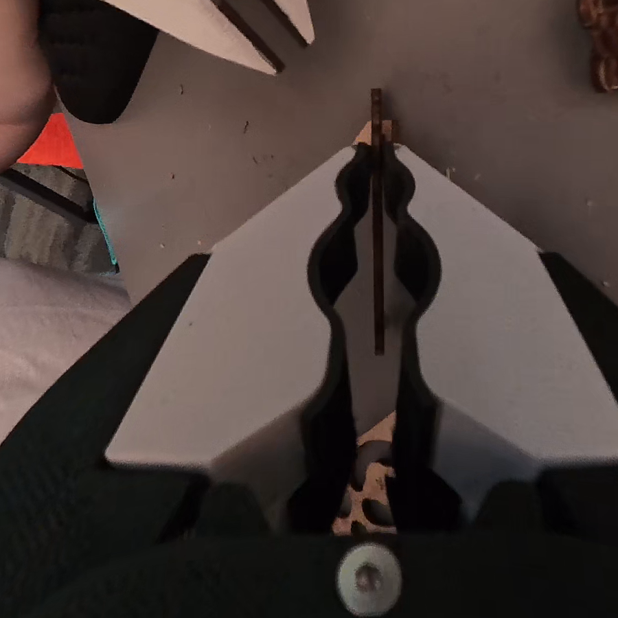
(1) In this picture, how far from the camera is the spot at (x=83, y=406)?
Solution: 3.1 inches
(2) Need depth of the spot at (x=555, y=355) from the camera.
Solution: 3.0 inches
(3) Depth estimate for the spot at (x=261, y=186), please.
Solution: 8.3 inches
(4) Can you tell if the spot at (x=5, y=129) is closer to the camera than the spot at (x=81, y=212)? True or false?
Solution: True
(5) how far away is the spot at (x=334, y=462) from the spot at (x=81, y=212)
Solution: 86.8 inches
